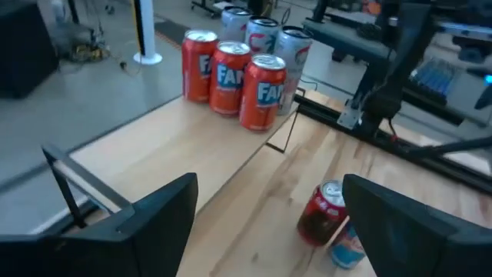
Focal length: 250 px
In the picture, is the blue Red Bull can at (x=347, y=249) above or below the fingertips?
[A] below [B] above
A
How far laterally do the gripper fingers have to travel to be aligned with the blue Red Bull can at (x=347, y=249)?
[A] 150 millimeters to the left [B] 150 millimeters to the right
B
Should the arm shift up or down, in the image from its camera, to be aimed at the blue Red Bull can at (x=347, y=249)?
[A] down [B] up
A
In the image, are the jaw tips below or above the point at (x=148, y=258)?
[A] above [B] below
A
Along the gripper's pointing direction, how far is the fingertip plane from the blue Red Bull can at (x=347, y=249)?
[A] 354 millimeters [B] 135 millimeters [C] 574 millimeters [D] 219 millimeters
D
